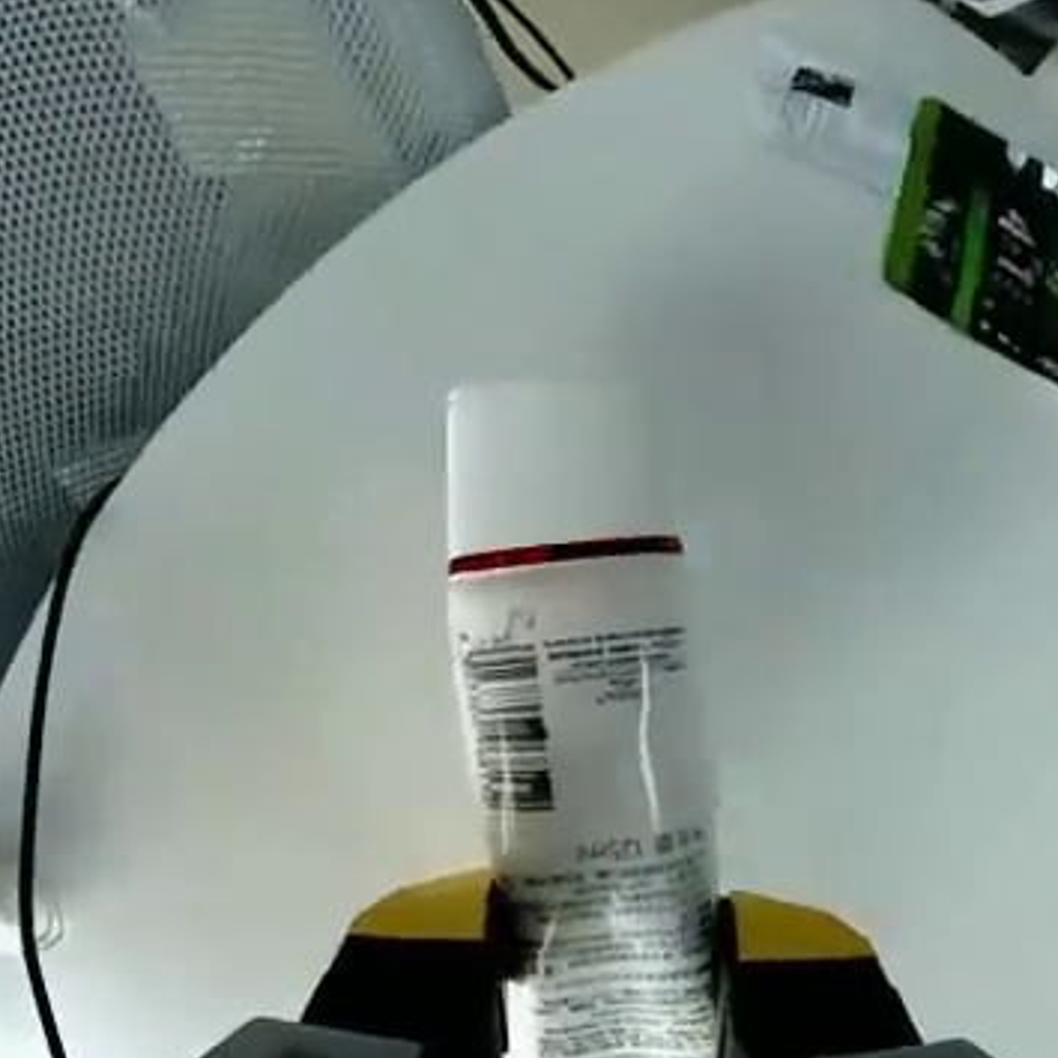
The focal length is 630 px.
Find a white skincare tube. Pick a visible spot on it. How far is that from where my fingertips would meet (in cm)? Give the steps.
Where the fingertips would meet: at (661, 858), depth ≈ 12.8 cm
White skincare tube: at (575, 748), depth ≈ 10.3 cm
Forward = object depth - fingertip depth = 10.3 - 12.8 = -2.5 cm
Right of the fingertips ≈ -1.7 cm
Down from the fingertips ≈ -3.1 cm
Total distance = √(forward² + right² + down²) = √((-2.5)² + (-1.7)² + (-3.1)²) = 4.3 cm
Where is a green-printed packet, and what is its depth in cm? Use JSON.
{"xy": [1041, 294], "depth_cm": 15.5}
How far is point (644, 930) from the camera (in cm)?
9.7
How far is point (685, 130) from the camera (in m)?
0.153
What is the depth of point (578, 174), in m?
0.150
